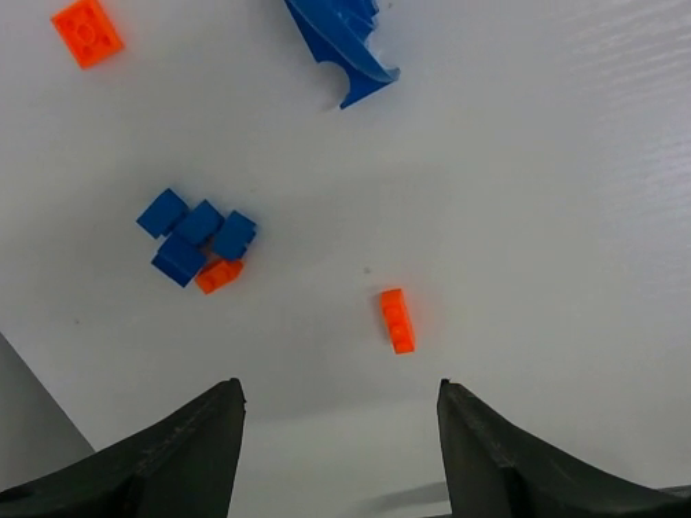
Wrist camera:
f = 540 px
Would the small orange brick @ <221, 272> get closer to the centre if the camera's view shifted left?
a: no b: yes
b
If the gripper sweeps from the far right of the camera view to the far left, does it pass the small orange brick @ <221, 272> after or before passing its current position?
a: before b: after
b
